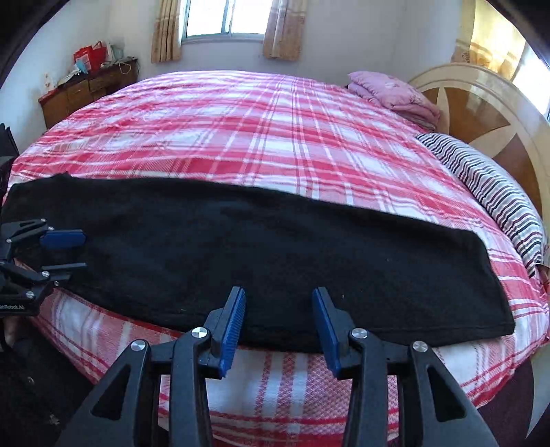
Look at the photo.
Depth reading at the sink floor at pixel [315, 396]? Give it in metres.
can't see any sink floor
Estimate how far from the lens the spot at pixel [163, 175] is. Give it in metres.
0.240 meters
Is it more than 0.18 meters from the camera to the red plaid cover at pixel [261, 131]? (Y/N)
Y
